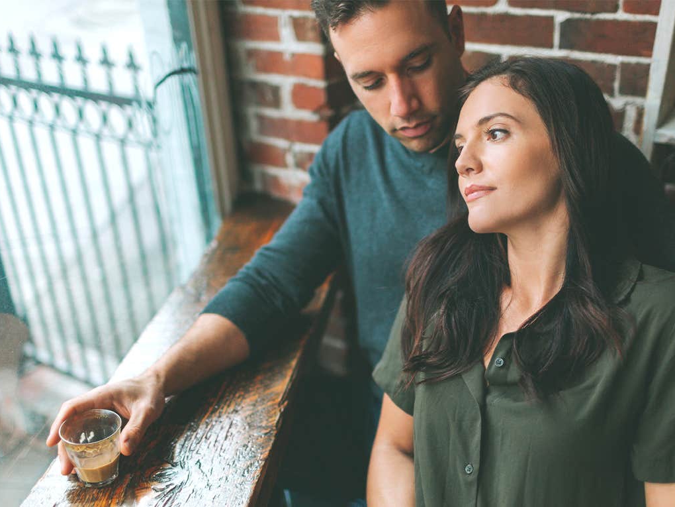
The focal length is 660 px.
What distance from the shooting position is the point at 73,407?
1111 mm

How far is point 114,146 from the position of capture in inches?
70.4

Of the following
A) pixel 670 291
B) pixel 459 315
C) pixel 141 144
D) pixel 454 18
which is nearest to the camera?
pixel 670 291

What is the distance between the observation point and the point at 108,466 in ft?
3.49

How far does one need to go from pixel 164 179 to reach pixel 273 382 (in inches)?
31.6

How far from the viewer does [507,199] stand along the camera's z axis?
103 cm

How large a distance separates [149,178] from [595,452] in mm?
1386

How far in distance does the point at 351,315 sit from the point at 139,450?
38.4 inches

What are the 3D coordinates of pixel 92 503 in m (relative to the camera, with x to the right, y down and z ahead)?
(-0.38, 0.39, 1.04)

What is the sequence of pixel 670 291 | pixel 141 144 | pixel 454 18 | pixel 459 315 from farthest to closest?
pixel 141 144 → pixel 454 18 → pixel 459 315 → pixel 670 291

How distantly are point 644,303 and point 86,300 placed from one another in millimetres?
1521

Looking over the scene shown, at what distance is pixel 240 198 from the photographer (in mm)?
2033

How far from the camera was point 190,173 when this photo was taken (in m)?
1.89

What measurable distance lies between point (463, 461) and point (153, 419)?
0.54 metres

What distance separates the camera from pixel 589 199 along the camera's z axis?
1.03 m

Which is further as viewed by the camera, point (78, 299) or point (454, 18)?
point (78, 299)

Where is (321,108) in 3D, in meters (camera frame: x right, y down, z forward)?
(-0.04, -0.39, 1.78)

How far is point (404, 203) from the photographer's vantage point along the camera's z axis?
150 cm

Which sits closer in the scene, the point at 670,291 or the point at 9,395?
the point at 670,291

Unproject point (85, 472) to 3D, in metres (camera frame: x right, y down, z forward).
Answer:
(-0.40, 0.34, 1.06)

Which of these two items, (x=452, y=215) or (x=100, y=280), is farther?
(x=100, y=280)

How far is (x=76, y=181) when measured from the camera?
185 cm

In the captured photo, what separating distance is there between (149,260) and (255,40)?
0.78 metres
